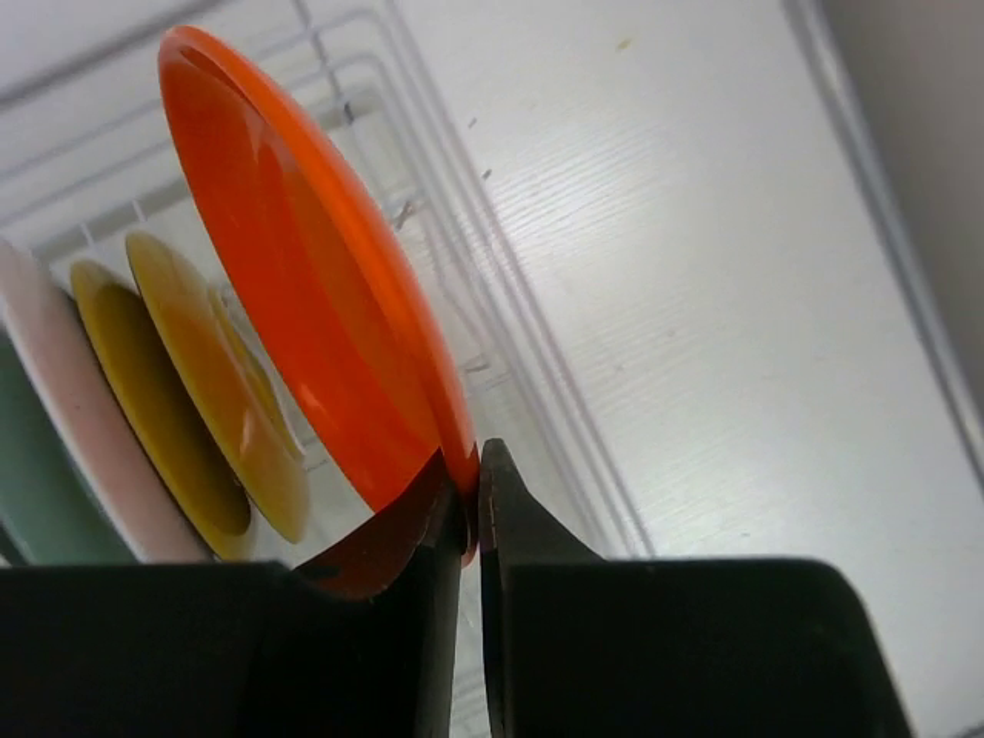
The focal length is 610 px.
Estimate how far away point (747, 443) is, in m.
0.369
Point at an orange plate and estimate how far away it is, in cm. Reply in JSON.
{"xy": [315, 265], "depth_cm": 18.8}
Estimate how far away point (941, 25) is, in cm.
31.5
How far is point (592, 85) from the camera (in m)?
0.350
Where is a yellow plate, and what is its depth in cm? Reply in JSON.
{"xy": [172, 285], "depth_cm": 22.9}
